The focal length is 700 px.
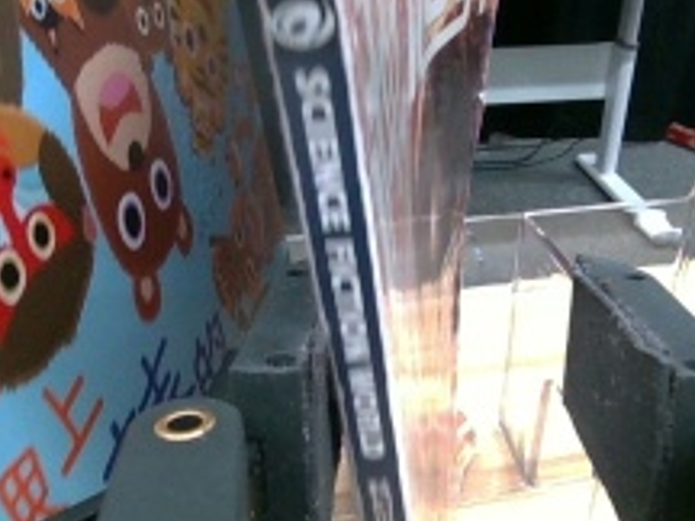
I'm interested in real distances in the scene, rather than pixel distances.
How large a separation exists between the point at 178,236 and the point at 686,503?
0.12 meters

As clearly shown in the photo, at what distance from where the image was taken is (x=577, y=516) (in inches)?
11.96

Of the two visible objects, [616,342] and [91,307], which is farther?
[91,307]

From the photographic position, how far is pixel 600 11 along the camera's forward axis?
5.887 ft

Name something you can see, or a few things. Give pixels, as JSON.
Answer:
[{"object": "dark-spined book", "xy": [361, 239]}]

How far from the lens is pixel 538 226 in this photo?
0.28 m

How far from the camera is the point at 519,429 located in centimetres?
33.7

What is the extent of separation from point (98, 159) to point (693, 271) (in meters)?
0.25

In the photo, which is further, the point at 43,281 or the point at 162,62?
the point at 162,62

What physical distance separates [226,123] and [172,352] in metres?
0.08

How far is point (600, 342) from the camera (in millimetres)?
89

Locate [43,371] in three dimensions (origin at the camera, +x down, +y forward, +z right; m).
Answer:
(0.017, 0.110, -0.047)

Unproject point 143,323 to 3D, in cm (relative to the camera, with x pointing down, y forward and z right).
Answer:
(1.3, 14.6, -4.2)

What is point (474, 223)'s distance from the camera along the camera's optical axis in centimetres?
28.0

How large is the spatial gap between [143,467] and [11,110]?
69mm

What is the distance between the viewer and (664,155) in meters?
2.08

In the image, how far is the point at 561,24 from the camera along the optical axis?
1.81 metres

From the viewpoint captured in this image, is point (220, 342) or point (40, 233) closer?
point (40, 233)
